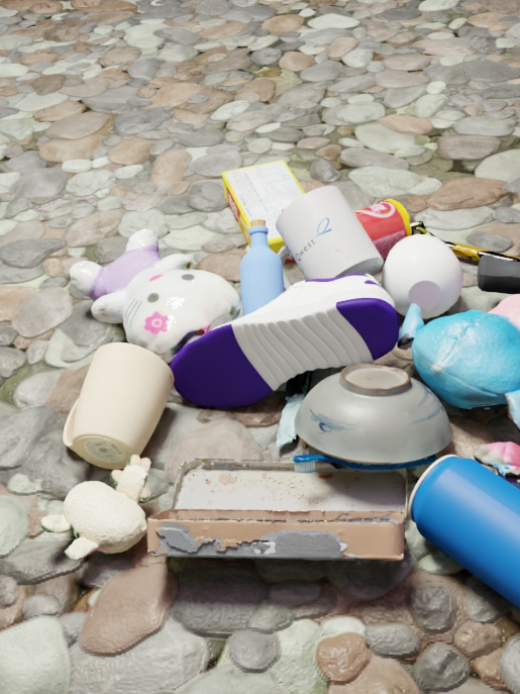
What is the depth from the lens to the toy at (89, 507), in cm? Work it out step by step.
Edge pixels: (41, 523), (150, 464)
Physical size across the line of sight ≈ 11.0 cm
Size in pixels = √((150 - 41)² + (523 - 464)²) = 124 px
Focal length ≈ 930 px
Distance = focal length · physical size / size in pixels = 930 · 11.0 / 124 = 82.5 cm
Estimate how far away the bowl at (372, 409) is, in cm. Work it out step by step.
Edge pixels: (295, 414), (452, 430)
Physical size across the line of sight ≈ 14.8 cm
Size in pixels = √((452 - 295)² + (430 - 414)²) = 158 px
Distance = focal length · physical size / size in pixels = 930 · 14.8 / 158 = 87.1 cm
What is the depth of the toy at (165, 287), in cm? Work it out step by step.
Edge pixels: (70, 271), (240, 309)
Physical size across the line of sight ≈ 19.7 cm
Size in pixels = √((240 - 70)² + (309 - 271)²) = 174 px
Distance = focal length · physical size / size in pixels = 930 · 19.7 / 174 = 105.3 cm
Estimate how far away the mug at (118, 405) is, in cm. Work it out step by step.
Edge pixels: (143, 347), (94, 466)
Physical size across the line of sight ≈ 12.7 cm
Size in pixels = √((143 - 94)² + (466 - 347)²) = 129 px
Distance = focal length · physical size / size in pixels = 930 · 12.7 / 129 = 91.6 cm
